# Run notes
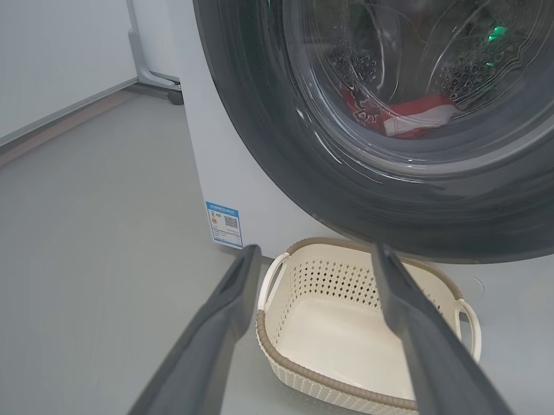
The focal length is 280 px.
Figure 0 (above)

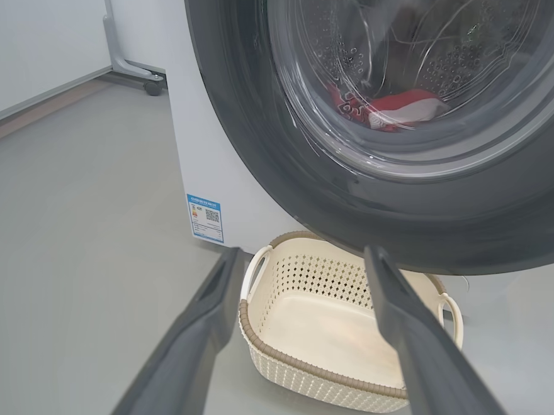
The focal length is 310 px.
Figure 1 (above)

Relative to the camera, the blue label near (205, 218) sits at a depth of 49.6 cm.
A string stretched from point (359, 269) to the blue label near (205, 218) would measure 25.1 cm.
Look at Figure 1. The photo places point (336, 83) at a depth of 31.7 cm.
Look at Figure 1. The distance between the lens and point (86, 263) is 50.2 cm.
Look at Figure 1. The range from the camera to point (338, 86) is 31.8 cm.
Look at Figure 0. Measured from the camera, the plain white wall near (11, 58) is 64.5 cm away.
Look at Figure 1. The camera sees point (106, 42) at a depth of 86.6 cm.
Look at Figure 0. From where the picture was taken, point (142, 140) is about 73.9 cm away.
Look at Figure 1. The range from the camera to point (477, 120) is 28.1 cm.
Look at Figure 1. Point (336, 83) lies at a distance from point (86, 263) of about 46.1 cm.
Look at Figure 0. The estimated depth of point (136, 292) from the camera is 46.6 cm.
